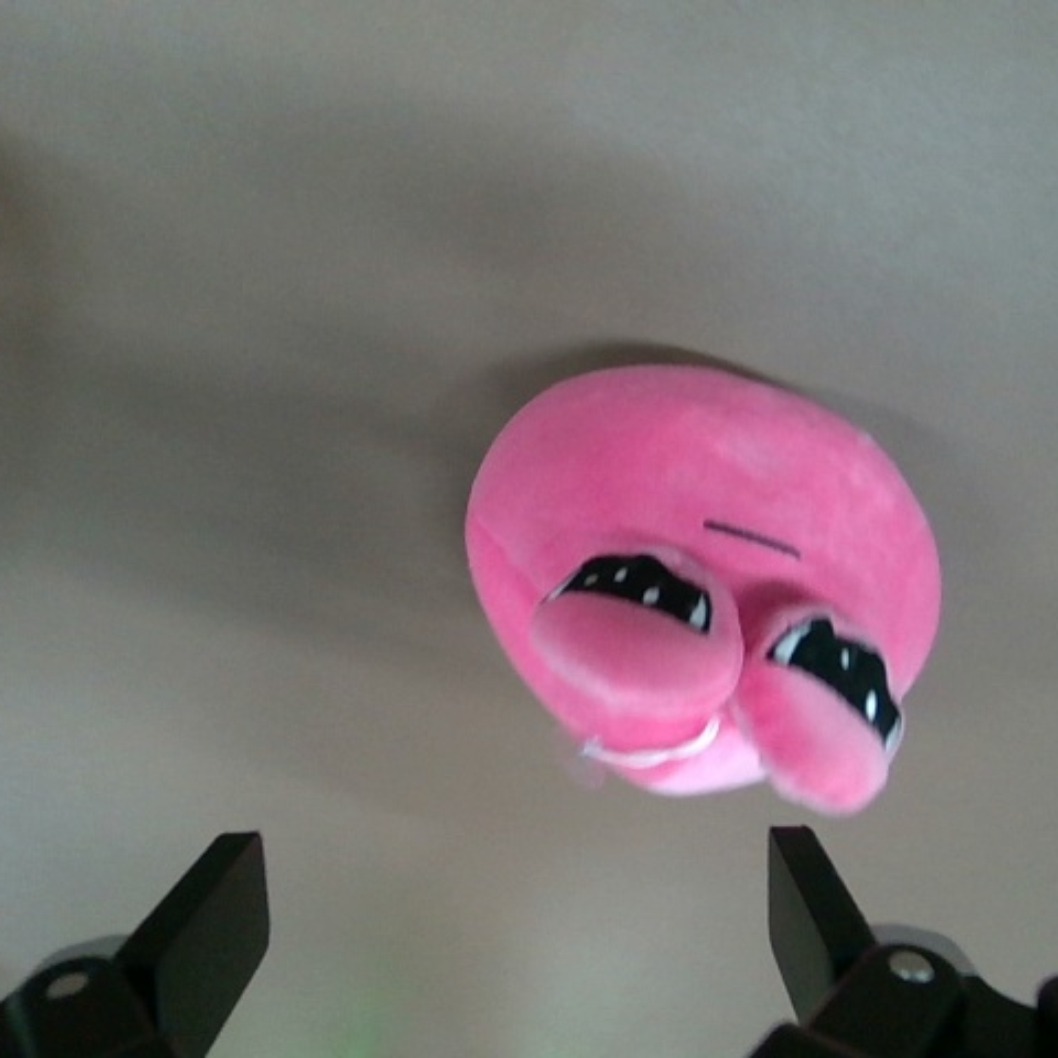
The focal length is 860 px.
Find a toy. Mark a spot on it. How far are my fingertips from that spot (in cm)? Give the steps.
Where the fingertips would meet: at (517, 843), depth ≈ 16.4 cm
Toy: at (708, 567), depth ≈ 27.0 cm
Forward = object depth − fingertip depth = 27.0 − 16.4 = 10.6 cm
Right of the fingertips ≈ 5.3 cm
Down from the fingertips ≈ -4.9 cm
Total distance = √(forward² + right² + down²) = √(10.6² + 5.3² + (-4.9)²) = 12.8 cm
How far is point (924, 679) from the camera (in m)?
0.425
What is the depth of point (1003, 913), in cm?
47.8
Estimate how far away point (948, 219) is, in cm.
34.0
